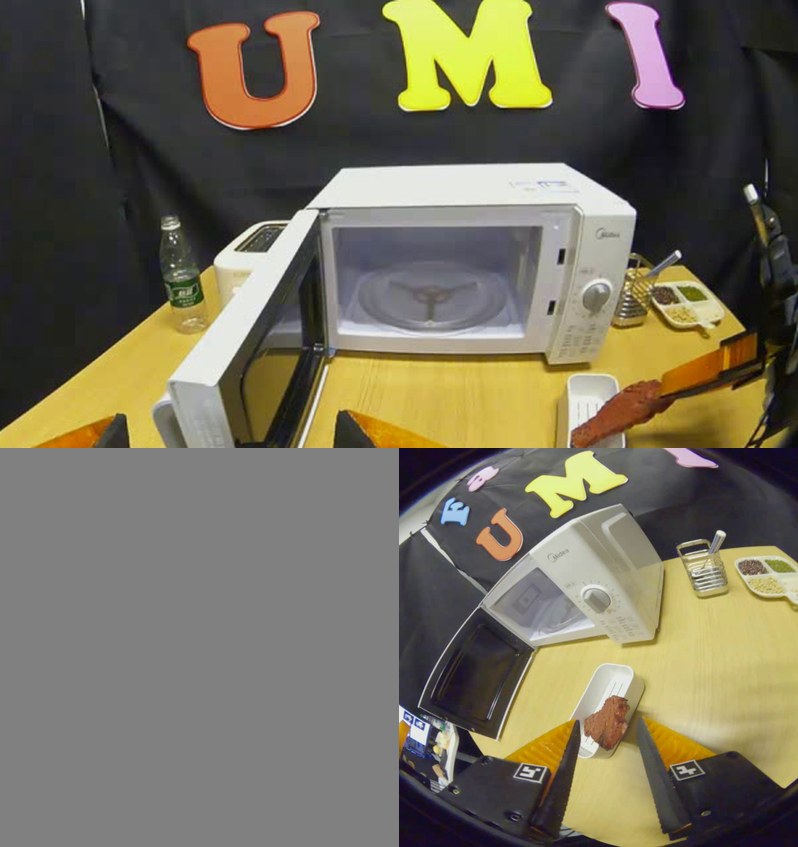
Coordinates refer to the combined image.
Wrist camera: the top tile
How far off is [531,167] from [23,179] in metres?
0.983

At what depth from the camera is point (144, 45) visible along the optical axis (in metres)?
0.755

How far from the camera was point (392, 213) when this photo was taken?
48.8cm

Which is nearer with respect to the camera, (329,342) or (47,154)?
(329,342)

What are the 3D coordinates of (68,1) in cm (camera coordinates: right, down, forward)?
(-68.4, -61.6, 61.5)

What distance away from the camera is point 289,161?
87.7 centimetres

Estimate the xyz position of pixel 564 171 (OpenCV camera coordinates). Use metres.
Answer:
(0.273, -0.092, 0.642)

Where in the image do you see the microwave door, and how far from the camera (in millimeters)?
(244, 388), 226 millimeters

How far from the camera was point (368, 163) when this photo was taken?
2.939ft

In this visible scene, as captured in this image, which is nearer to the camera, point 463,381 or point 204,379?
point 204,379

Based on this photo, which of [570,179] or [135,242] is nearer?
[570,179]

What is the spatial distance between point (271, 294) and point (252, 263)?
0.261 m

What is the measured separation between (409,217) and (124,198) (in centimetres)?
73.3

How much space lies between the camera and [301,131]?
0.865 m

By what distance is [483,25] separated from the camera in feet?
2.690

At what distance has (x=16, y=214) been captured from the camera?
1.935 feet

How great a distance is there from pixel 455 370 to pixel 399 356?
0.085 meters

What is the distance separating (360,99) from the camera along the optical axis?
858 mm
